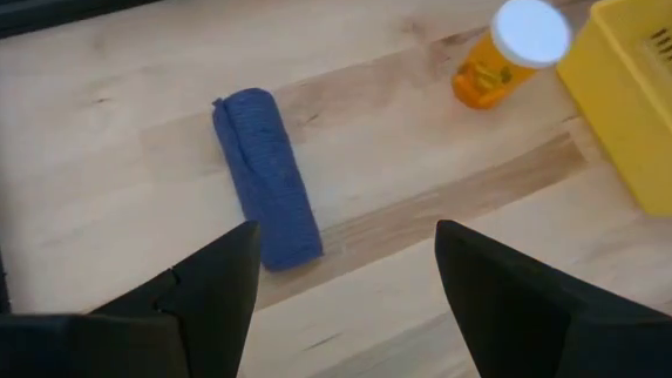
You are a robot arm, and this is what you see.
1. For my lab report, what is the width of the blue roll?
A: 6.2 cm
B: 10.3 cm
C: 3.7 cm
C
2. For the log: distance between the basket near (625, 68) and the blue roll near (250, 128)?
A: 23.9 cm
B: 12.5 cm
A
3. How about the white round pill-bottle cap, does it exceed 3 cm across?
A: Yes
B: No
A
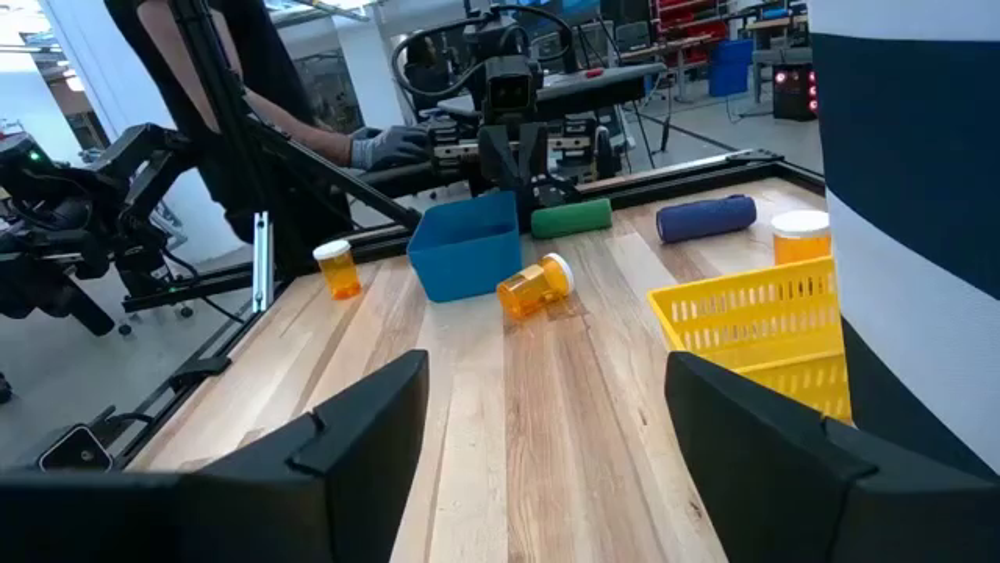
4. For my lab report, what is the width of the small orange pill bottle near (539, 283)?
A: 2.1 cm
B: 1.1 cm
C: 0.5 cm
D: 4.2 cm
D
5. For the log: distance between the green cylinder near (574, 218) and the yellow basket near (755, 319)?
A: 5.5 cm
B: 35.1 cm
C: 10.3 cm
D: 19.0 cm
B
